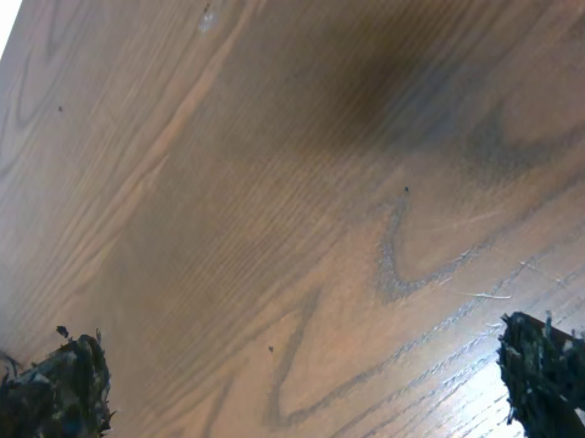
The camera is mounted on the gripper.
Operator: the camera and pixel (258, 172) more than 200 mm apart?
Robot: yes
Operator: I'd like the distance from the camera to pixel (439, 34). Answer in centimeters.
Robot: around 23.0 cm
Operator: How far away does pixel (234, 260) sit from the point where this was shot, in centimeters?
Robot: around 31.3 cm
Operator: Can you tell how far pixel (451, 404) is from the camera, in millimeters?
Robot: around 230 mm
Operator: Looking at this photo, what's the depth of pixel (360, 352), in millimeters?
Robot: around 260 mm
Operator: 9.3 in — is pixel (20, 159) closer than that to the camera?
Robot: no
